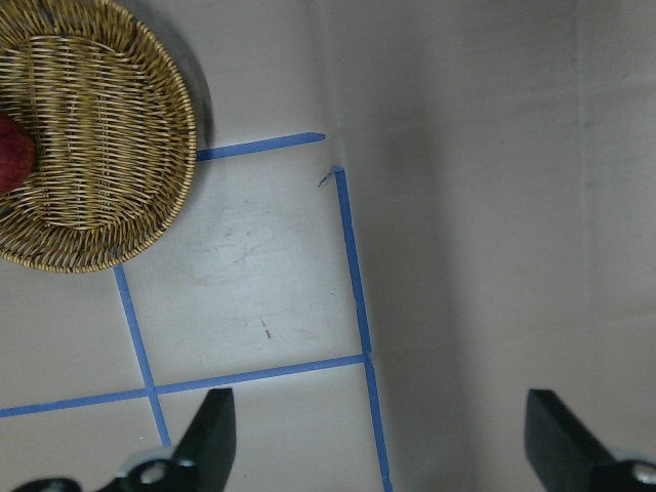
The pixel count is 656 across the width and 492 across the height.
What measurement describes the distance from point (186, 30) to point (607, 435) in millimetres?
604

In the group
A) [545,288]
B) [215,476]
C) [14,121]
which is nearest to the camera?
[215,476]

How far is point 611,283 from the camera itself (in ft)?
1.604

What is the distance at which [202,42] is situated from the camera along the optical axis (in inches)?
16.93

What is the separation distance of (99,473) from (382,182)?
441 millimetres

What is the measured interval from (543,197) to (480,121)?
0.099 m

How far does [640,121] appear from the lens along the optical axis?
454 millimetres

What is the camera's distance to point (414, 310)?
490mm

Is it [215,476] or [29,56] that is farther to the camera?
[29,56]

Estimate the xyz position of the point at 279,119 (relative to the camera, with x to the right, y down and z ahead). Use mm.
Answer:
(-48, -120, 446)

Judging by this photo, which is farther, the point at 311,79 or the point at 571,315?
the point at 571,315

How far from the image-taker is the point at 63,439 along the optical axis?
51.4cm

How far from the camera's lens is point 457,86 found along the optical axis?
17.45 inches

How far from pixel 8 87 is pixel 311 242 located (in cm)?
31.0

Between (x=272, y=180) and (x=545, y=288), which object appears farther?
(x=545, y=288)

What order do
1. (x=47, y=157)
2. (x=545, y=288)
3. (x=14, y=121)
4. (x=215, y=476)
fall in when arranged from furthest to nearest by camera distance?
(x=545, y=288) → (x=47, y=157) → (x=14, y=121) → (x=215, y=476)

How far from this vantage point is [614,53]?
1.446 feet

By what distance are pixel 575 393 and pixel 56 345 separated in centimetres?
55.2

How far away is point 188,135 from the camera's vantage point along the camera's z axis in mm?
414

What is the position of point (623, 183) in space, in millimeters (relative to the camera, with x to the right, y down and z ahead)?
(288, -63, 467)

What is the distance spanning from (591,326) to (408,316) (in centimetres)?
19.4

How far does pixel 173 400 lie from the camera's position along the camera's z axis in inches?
19.92

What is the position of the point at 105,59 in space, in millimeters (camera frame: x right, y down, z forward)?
(-203, -169, 427)
